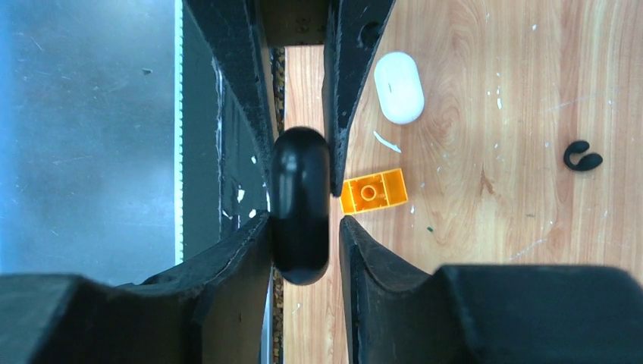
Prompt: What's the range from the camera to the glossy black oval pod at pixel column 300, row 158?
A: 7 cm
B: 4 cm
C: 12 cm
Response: C

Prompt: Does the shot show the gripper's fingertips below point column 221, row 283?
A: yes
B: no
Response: B

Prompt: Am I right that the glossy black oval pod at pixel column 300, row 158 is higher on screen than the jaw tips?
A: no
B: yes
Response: B

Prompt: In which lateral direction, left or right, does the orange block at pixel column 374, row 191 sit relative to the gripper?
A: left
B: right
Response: B

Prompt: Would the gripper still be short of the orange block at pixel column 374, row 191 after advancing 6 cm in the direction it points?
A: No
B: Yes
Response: B

